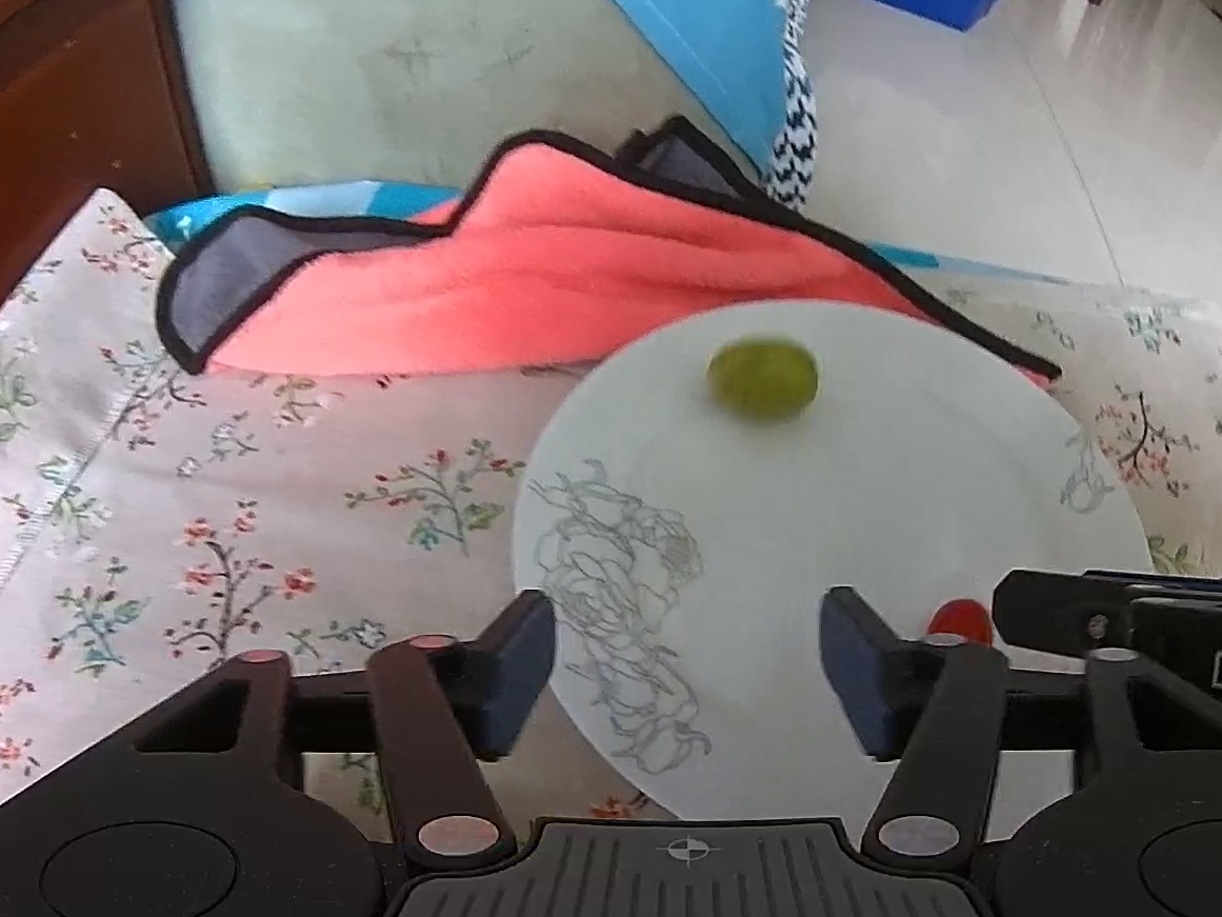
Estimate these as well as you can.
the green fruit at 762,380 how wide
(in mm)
39 millimetres
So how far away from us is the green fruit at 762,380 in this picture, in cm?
27.5 centimetres
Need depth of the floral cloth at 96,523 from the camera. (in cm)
21.9 centimetres
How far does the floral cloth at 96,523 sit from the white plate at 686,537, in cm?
21.1 centimetres
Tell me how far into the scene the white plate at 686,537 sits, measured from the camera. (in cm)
23.8 centimetres
